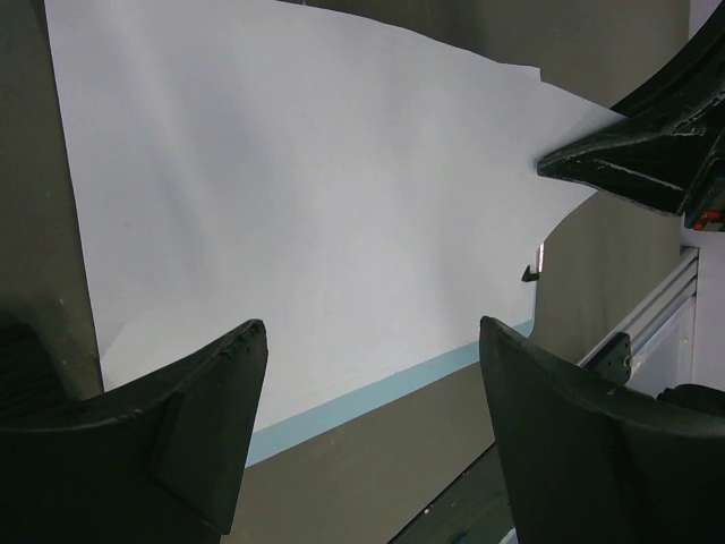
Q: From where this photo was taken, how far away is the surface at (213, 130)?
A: Approximately 21.1 cm.
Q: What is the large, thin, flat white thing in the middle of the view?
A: A sheet of paper
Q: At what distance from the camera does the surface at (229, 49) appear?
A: Roughly 20.8 cm.
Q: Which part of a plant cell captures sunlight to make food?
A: The chloroplast
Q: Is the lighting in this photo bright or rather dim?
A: Rather dim
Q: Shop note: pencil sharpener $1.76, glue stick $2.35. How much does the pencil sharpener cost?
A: $1.76
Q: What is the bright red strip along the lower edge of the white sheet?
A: The strip along the sheet's lower edge is light blue, not red.
